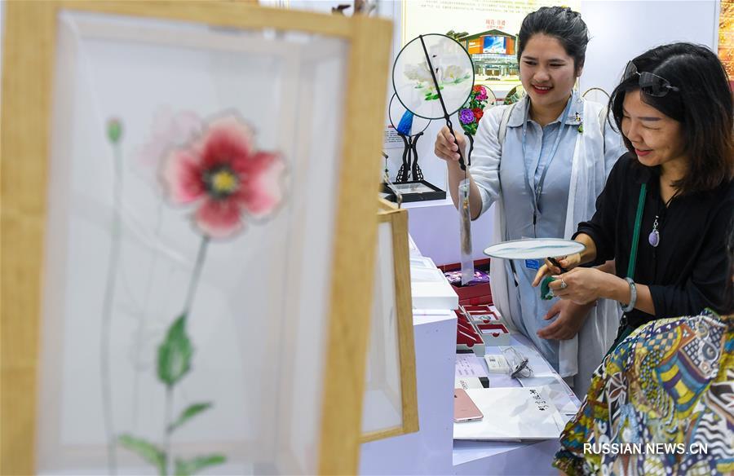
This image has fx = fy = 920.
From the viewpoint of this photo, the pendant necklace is two hundred one centimetres away.
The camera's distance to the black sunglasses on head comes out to one hundred eighty-nine centimetres.
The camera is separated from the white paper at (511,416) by two hundred four centimetres.
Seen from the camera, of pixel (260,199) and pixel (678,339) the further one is pixel (678,339).
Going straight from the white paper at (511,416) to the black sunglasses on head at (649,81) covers seventy-eight centimetres.
